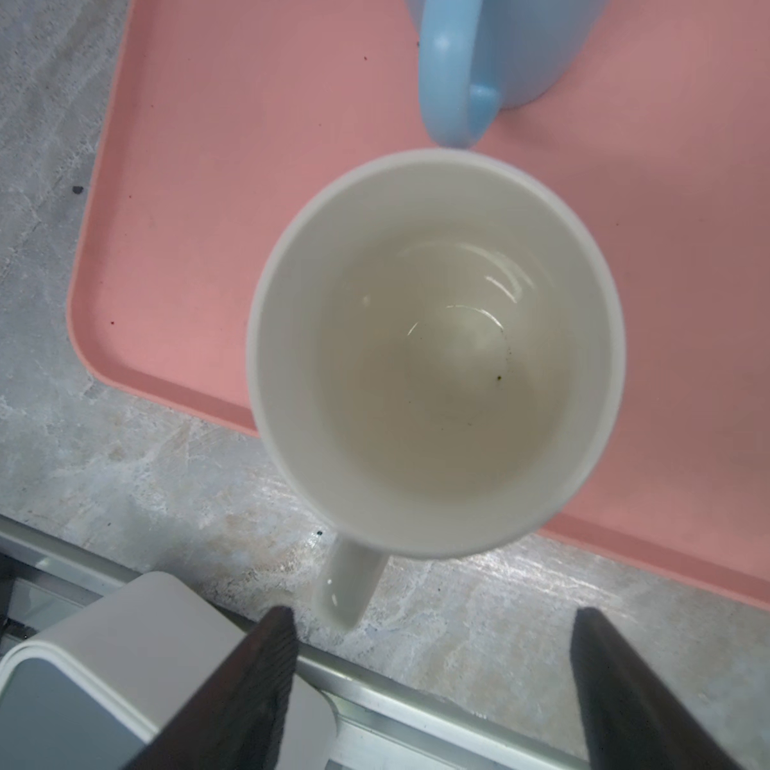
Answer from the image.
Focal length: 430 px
The gripper-frame vertical offset from the gripper line to the cream-white mug at pixel (436, 354) comes out to 1.3 cm up.
The forward offset of the cream-white mug at pixel (436, 354) from the gripper's fingertips along the gripper's axis is 11.6 cm.
